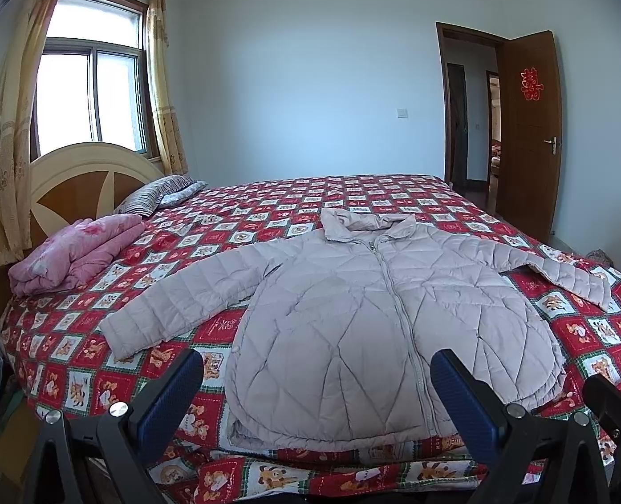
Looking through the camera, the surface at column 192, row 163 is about 2.54 metres away.
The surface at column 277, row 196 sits 1.30 metres from the camera.
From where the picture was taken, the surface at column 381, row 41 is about 1.95 metres away.
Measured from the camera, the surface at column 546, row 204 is 1.75 metres away.
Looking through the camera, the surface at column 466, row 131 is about 3.58 metres away.
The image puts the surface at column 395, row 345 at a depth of 0.35 metres.
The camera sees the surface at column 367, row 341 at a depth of 0.36 metres.
